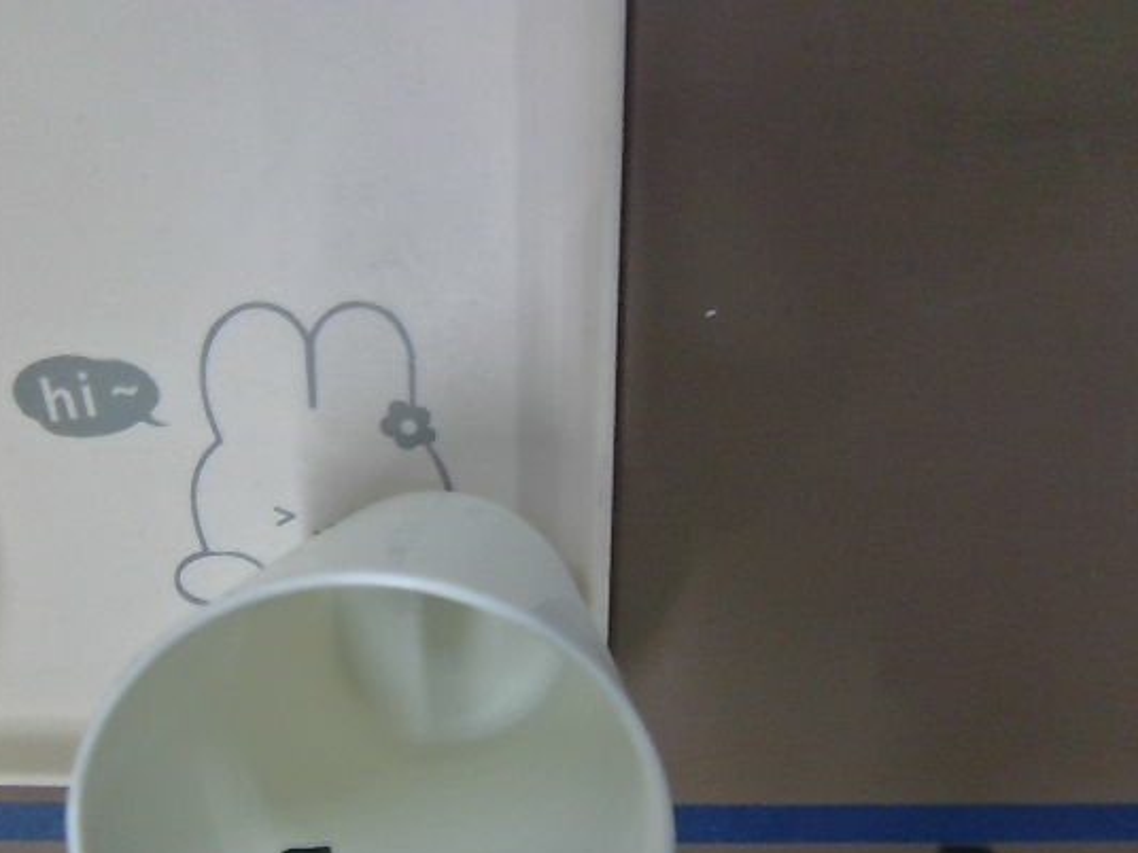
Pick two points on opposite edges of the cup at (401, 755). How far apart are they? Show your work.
Physical span ≈ 7.2 cm
Edges: (77, 755), (657, 755)
Span in pixels = 657 - 77 = 580 px
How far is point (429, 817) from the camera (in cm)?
18.6
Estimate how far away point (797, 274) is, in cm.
18.9
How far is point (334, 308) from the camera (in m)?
0.189
